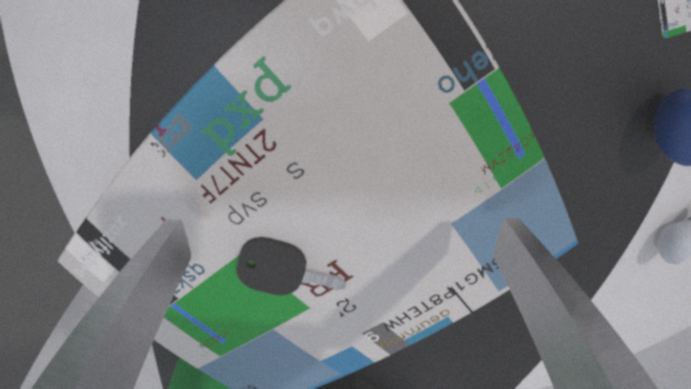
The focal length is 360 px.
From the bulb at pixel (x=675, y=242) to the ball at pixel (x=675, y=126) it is 10.6 cm.
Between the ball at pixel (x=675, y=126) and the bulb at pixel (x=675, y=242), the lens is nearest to the ball.
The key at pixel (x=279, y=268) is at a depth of 14.0 cm.
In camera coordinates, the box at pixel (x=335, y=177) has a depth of 12.5 cm.
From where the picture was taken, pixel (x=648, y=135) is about 16.2 cm away.
